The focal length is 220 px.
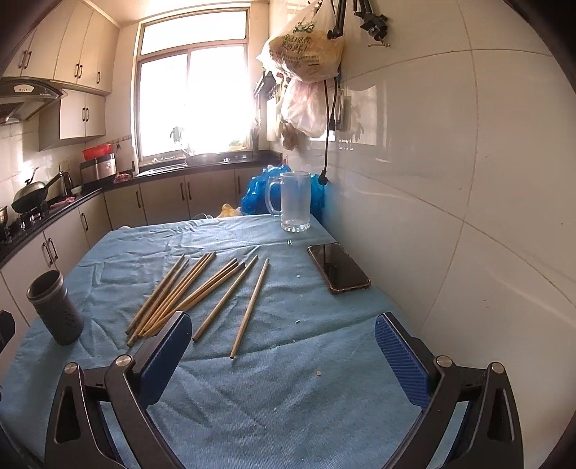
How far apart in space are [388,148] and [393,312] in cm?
36.1

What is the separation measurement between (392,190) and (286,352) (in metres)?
0.411

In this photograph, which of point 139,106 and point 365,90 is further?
point 139,106

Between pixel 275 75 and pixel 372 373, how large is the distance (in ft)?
3.671

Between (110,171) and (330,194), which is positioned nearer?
(330,194)

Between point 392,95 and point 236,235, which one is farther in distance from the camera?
point 236,235

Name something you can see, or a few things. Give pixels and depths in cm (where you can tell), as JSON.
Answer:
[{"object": "clear glass mug", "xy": [293, 202]}, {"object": "pale wooden chopsticks", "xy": [198, 290], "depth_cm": 34.7}, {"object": "blue cloth-covered desk", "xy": [288, 397], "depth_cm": 19.2}, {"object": "outer single stick", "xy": [250, 307], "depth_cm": 32.1}, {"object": "black smartphone", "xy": [338, 267], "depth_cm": 42.0}]

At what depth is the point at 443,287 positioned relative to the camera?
0.332 m

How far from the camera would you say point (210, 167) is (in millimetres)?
1456

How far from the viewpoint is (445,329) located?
1.038ft

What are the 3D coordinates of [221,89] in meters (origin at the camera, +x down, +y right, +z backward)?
(-1.406, -0.627, -1.737)

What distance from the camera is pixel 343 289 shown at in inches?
14.24

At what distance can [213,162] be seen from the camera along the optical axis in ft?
5.063

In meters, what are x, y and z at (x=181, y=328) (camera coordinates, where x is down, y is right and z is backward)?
(0.045, -0.051, -0.091)

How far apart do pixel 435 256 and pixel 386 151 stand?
266mm

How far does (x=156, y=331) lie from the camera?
258 mm

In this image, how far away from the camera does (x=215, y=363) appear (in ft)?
0.748

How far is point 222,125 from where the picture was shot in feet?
6.191
